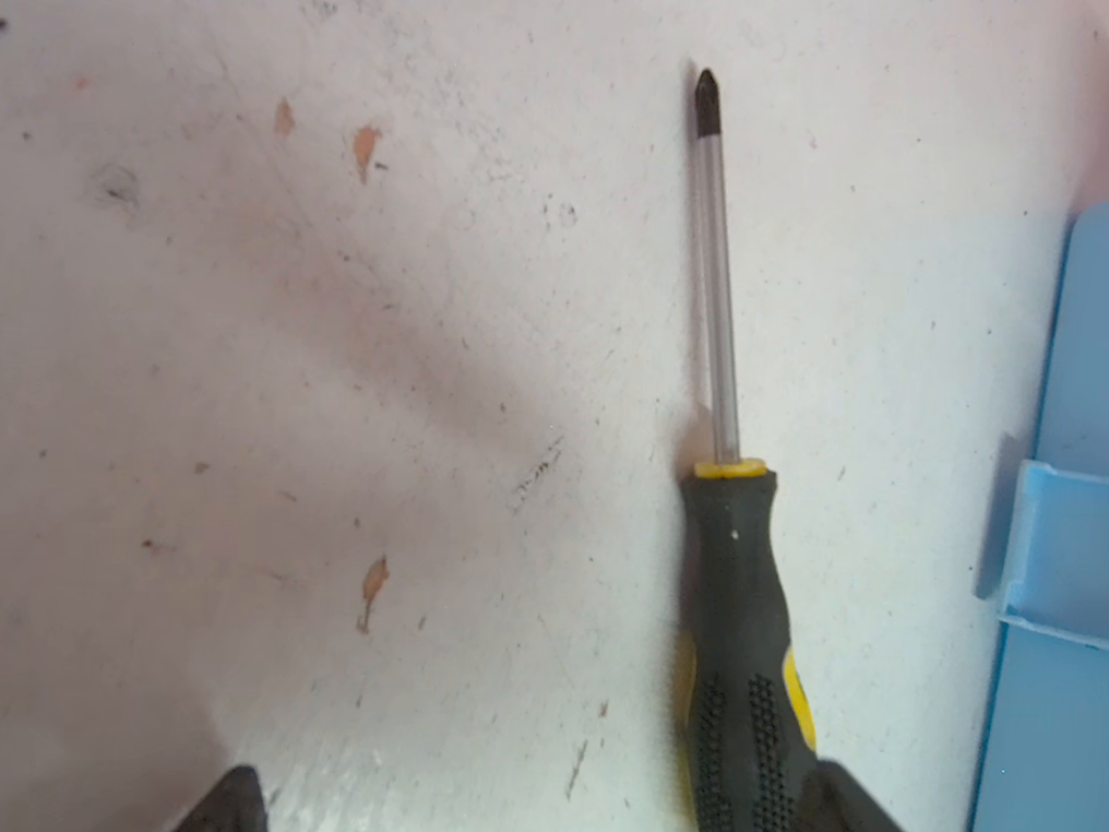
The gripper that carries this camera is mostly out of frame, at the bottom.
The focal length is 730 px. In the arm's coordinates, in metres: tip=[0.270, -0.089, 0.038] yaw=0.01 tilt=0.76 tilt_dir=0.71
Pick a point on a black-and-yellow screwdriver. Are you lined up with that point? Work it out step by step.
Black-and-yellow screwdriver: at (748, 711)
Where the gripper would land, going straight down: (406, 729)
Gap right in the image ~ 0.062 m
Gap up in the image ~ -0.007 m (measured in the arm's xy plane; from this camera angle, the point appears above the landing spot)
Image right, in the arm's axes = (cos(yaw), sin(yaw)) = (cos(0.01), sin(0.01)) = (1.000, 0.010)
Image up, in the arm's axes = (-sin(yaw), cos(yaw)) = (-0.010, 1.000)
Move = gap right * image right + gap up * image up = 0.062 * (1.000, 0.010) + (-0.007) * (-0.010, 1.000) = (0.062, -0.006) m
New position = tip + move = (0.270, -0.089) + (0.062, -0.006) = (0.332, -0.095) m
Length of the move = sqrt(0.062**2 + (-0.006)**2) = 0.062 m
Lined up (within 0.02 m)? 0.062 >= 0.02, so no
